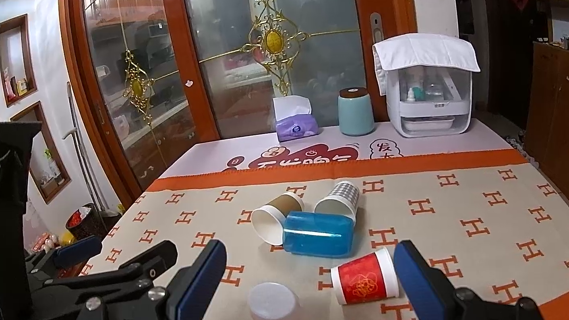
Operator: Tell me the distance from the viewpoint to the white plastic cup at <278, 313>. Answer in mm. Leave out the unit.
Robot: 217
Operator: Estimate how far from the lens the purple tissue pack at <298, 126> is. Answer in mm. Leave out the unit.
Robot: 778
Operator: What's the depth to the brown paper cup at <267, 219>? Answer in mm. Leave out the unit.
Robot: 410
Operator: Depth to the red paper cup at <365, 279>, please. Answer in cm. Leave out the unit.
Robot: 27.1
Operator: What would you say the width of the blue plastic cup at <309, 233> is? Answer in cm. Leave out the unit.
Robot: 6.7
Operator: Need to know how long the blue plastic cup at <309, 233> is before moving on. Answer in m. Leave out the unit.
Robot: 0.105
